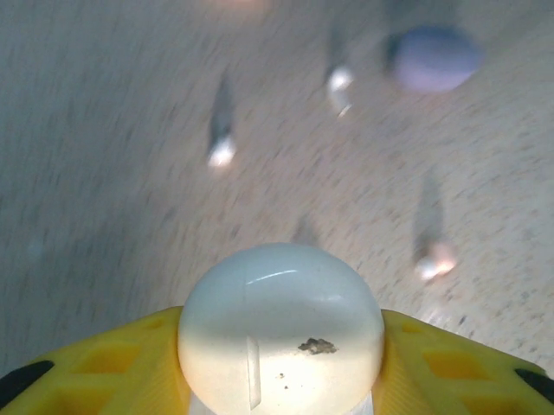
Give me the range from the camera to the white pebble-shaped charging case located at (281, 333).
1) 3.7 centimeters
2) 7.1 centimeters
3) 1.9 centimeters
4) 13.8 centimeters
2) 7.1 centimeters
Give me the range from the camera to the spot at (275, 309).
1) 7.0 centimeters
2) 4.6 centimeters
1) 7.0 centimeters
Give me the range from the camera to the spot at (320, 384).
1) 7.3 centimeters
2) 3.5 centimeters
1) 7.3 centimeters
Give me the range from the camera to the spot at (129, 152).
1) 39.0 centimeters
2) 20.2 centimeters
2) 20.2 centimeters
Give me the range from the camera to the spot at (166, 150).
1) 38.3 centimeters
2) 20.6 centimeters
2) 20.6 centimeters
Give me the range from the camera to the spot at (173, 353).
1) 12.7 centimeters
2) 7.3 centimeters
2) 7.3 centimeters
